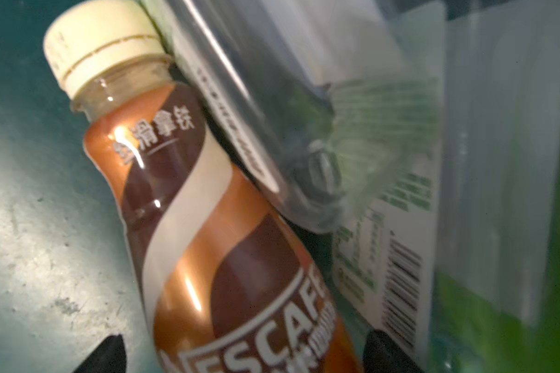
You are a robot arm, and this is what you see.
**Question:** Roughly how long would you say the white cap is?
A. 1.4 centimeters B. 0.3 centimeters C. 0.6 centimeters D. 2.9 centimeters
**Answer:** D

**Question:** Along the viewing direction, how far away is the bottle?
A. 7.3 centimeters B. 15.8 centimeters C. 3.4 centimeters
**Answer:** A

**Question:** Set the gripper width for the white cap: how wide is it?
**Answer:** 1.8 centimeters

